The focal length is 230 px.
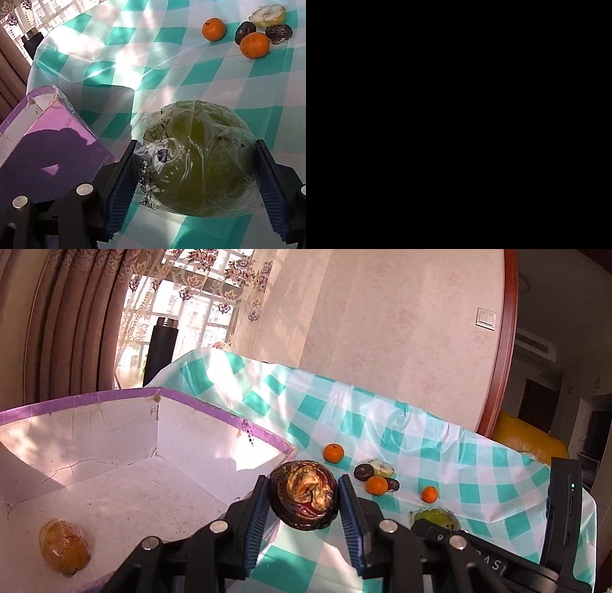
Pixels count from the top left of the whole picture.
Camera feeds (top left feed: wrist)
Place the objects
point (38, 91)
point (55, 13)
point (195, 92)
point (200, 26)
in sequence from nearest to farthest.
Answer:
1. point (195, 92)
2. point (38, 91)
3. point (200, 26)
4. point (55, 13)

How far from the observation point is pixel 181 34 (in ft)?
1.417

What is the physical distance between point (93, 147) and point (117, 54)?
24.4cm

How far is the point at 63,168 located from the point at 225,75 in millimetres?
241

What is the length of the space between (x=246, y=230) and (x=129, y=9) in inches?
20.79

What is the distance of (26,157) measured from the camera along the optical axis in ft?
0.675

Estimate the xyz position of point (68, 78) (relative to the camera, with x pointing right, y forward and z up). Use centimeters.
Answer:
(-17.1, 43.2, 8.3)

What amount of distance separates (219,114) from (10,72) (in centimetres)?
93.8

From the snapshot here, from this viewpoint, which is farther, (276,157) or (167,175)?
(276,157)

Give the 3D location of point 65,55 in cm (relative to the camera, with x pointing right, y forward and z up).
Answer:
(-18.7, 44.5, 13.5)

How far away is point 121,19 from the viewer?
1.645 feet

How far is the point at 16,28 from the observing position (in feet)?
2.965

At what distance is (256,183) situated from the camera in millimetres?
98

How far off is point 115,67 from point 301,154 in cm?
35.7

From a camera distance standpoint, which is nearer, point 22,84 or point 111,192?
point 111,192

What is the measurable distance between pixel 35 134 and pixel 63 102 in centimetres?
4.7

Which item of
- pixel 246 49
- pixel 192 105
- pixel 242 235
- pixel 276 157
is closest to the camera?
pixel 192 105

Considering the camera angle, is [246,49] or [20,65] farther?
[20,65]

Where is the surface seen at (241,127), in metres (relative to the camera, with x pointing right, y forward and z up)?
(0.042, 0.105, -0.002)

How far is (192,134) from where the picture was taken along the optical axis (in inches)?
3.78

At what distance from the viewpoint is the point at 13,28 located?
894 millimetres

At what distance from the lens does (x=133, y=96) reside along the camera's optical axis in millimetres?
430

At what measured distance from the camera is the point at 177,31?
1.452ft
